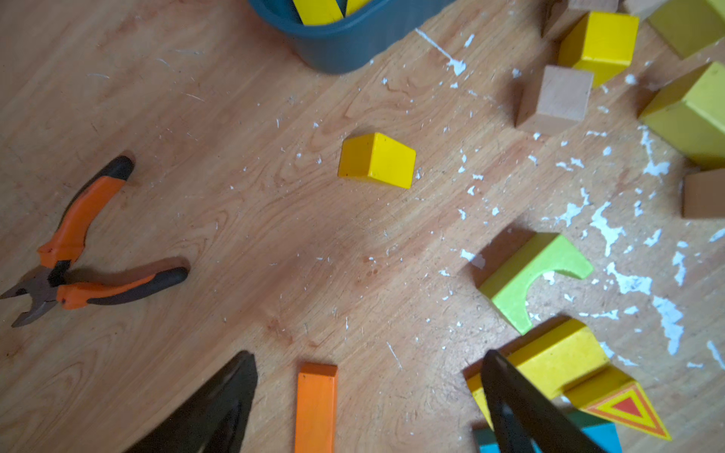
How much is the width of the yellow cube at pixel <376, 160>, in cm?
3.1
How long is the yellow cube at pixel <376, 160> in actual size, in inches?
2.3
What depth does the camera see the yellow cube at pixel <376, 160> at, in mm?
175
